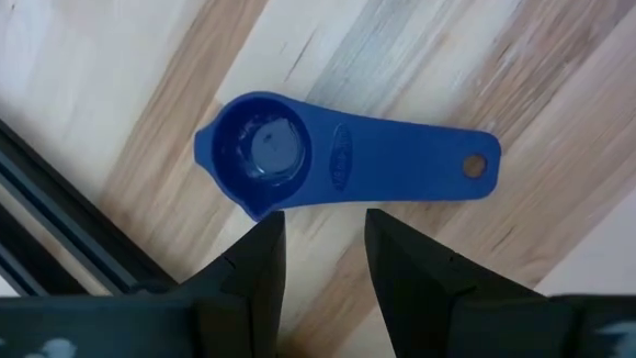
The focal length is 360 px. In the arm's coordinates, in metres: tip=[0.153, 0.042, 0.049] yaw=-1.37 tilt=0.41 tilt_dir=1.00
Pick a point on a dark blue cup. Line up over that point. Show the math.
Dark blue cup: pixel (268, 153)
Where the gripper would land: (346, 202)
Gap right in the image ≈ -0.042 m
Gap up in the image ≈ 0.020 m
Image right, in the arm's axes = (cos(yaw), sin(yaw)) = (cos(-1.37), sin(-1.37)) = (0.199, -0.980)
Image up, in the arm's axes = (-sin(yaw), cos(yaw)) = (0.980, 0.199)
Move = gap right × image right + gap up × image up = -0.042 × (0.199, -0.980) + 0.020 × (0.980, 0.199) = (0.011, 0.045) m
Target = tip + move = (0.153, 0.042) + (0.011, 0.045) = (0.164, 0.087) m
Length of the move = √(0.011² + 0.045²) = 0.046 m
Lined up already (within 0.02 m)? 0.046 ≥ 0.02, so no
